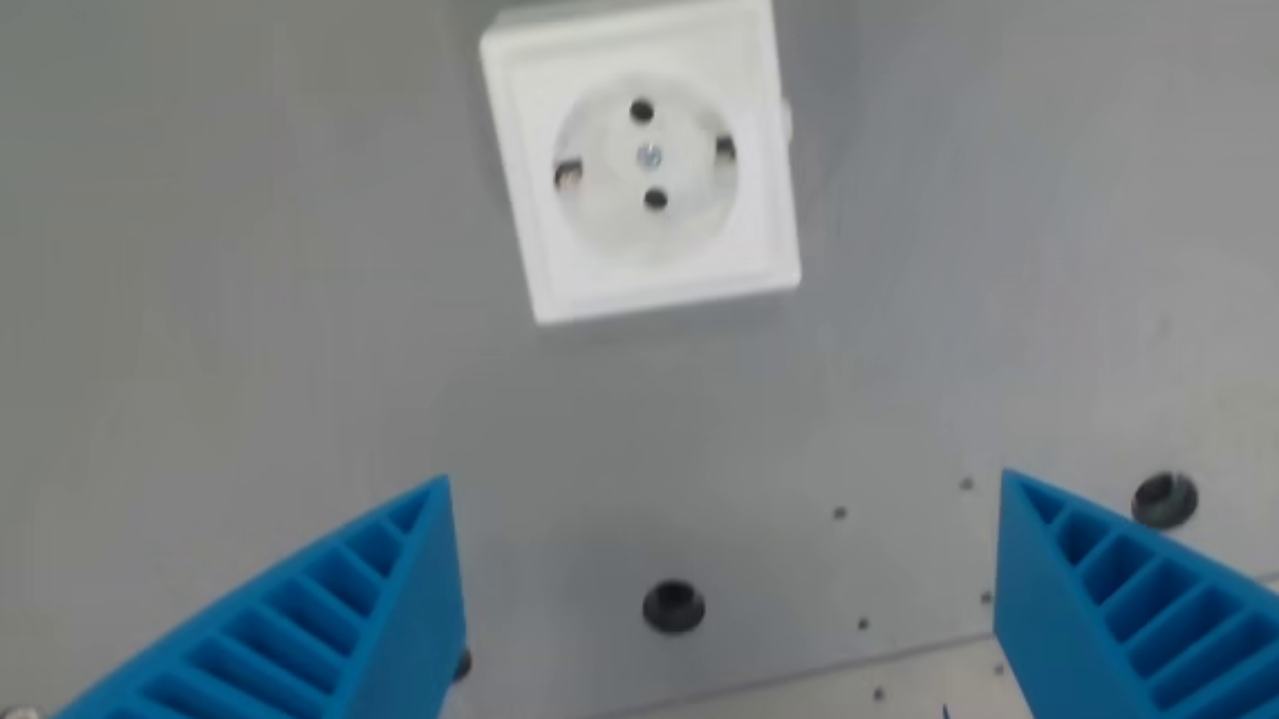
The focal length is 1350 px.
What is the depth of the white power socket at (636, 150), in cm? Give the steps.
Physical span ≈ 6.1 cm
Opposite edges: (506, 170), (788, 128)
Span in the image = √((788 − 506)² + (170 − 128)²) = 285 px
Depth = focal length × physical span ÷ span in the image = 1350 × 6.1 ÷ 285 = 28.9 cm
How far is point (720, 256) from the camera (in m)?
0.300
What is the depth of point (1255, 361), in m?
0.362
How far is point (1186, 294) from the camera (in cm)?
35.4
